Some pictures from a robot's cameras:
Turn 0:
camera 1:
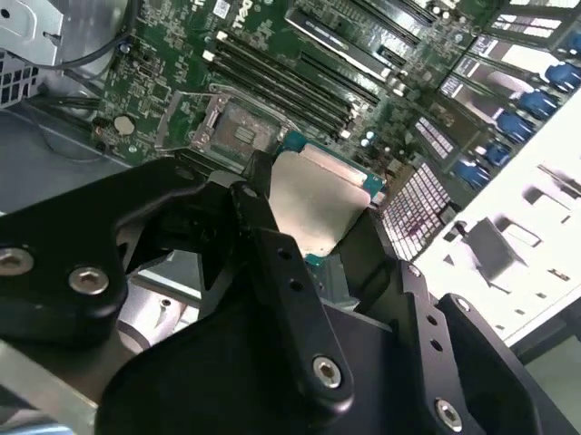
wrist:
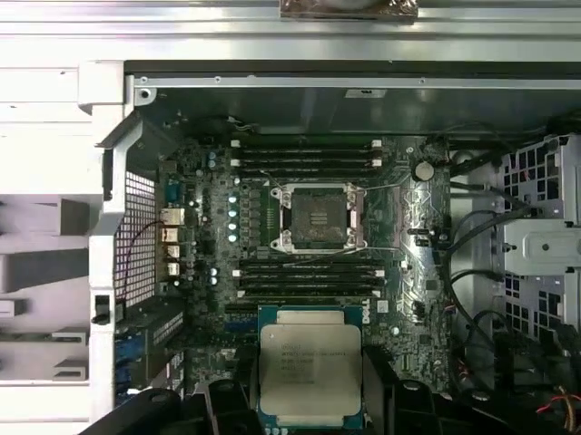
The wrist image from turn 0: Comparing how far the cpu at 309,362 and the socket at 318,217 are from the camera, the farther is the socket.
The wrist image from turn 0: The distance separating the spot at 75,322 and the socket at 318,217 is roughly twenty-nine centimetres.
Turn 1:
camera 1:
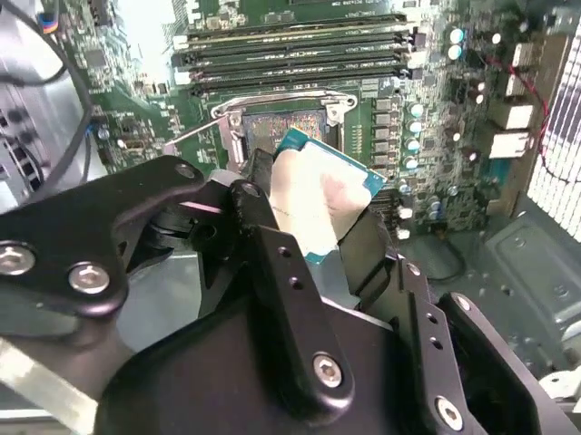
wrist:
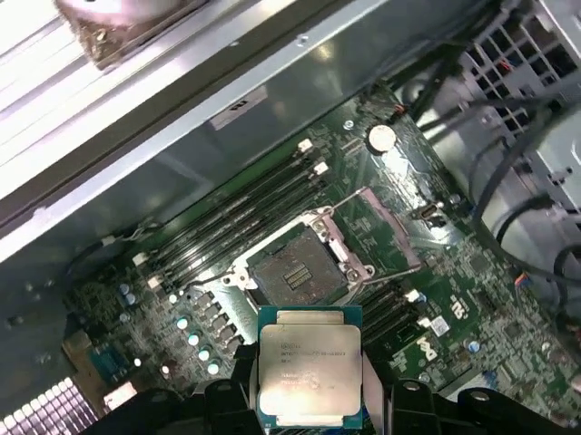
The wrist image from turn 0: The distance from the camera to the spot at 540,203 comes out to thirty-four centimetres.
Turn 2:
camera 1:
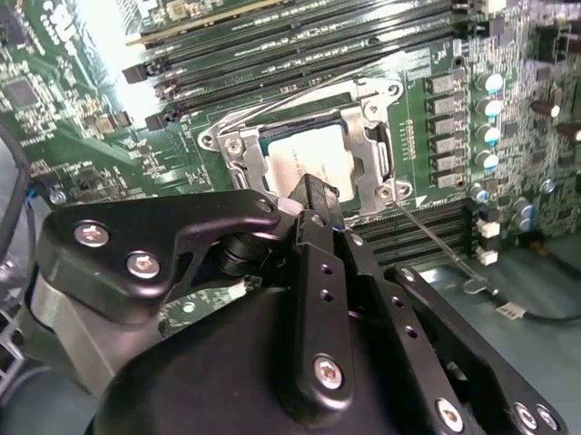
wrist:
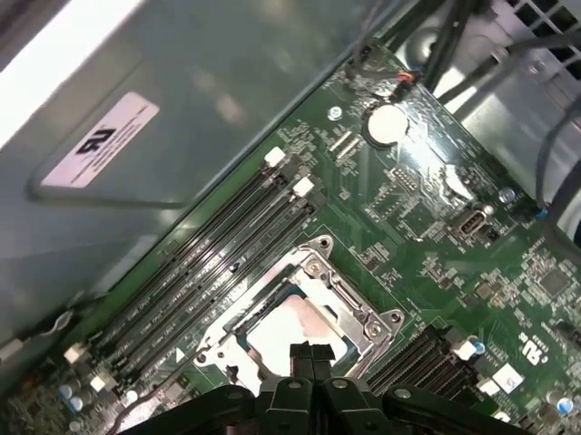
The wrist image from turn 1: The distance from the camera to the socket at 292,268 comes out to twenty-eight centimetres.
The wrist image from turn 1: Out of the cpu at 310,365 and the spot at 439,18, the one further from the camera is the spot at 439,18.
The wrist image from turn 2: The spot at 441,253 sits nineteen centimetres from the camera.
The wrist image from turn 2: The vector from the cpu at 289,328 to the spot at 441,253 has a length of nine centimetres.
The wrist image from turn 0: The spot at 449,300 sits thirty-nine centimetres from the camera.
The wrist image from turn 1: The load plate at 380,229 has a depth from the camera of twenty-eight centimetres.
